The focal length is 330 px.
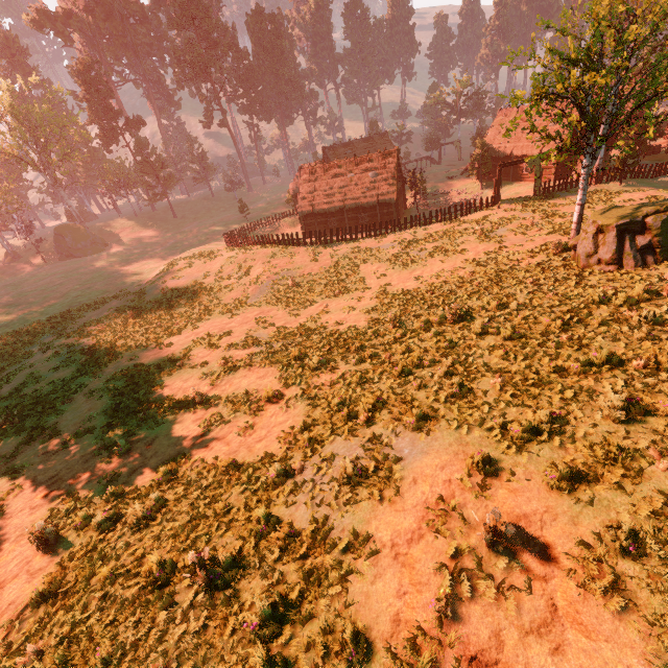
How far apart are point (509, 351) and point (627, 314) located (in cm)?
391

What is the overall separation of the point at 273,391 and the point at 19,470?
995cm

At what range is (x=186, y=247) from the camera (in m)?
46.8

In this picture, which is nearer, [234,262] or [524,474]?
[524,474]

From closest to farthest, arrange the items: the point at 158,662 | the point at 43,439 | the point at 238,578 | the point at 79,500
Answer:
the point at 158,662 → the point at 238,578 → the point at 79,500 → the point at 43,439

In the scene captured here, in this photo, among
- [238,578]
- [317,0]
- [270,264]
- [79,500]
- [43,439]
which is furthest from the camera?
[317,0]

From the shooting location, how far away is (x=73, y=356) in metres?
21.5

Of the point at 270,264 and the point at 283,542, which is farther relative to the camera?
the point at 270,264

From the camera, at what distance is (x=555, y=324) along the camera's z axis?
10844mm

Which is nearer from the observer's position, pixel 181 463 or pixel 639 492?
pixel 639 492

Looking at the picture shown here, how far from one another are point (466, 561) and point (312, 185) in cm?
4278

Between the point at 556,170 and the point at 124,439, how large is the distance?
4744 centimetres

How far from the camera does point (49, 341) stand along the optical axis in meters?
25.3

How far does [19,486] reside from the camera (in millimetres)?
11492

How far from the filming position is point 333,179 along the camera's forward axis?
40781mm

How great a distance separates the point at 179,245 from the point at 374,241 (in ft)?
108

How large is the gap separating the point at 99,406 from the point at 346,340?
38.9 feet

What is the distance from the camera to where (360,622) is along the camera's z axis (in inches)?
194

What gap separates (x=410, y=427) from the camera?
8484 millimetres

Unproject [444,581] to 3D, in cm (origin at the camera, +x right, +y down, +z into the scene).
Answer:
(167, 376, 506)

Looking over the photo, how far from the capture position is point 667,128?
148ft

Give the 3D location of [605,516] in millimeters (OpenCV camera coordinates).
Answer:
(4271, 2861, 5246)

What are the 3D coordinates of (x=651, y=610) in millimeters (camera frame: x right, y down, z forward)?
(3947, 3429, 4148)
